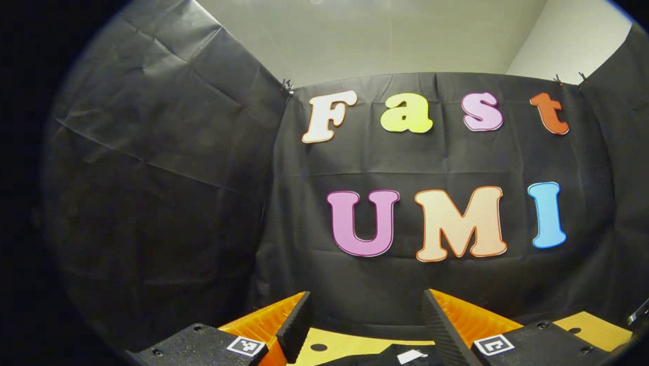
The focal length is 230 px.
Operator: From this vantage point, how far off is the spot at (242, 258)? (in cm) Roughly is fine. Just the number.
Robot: 84
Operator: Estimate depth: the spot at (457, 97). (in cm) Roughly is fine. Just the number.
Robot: 78
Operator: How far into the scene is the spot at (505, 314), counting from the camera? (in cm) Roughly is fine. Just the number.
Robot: 44
